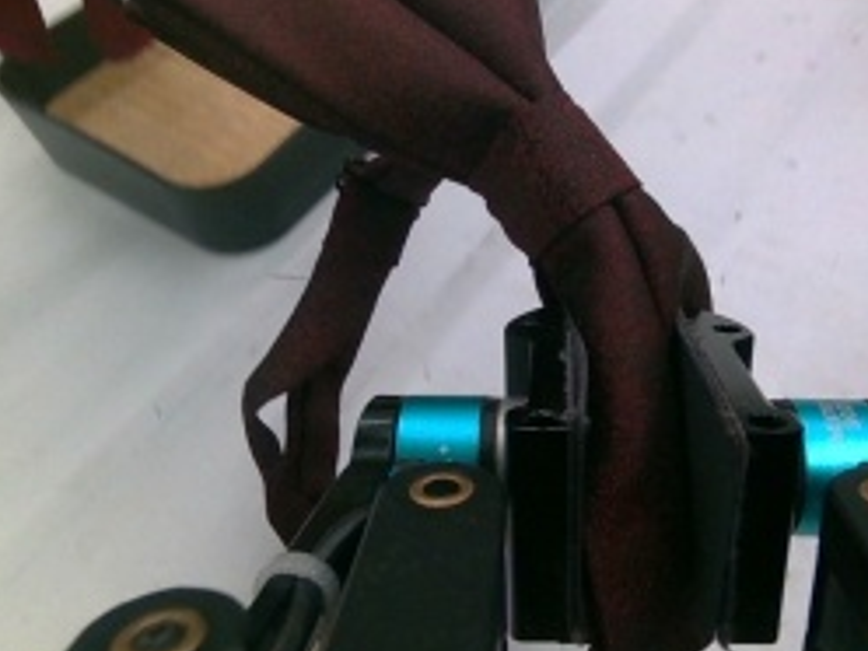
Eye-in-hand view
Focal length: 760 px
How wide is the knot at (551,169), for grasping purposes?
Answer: 1.5 centimetres
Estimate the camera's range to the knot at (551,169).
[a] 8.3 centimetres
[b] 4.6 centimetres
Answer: a
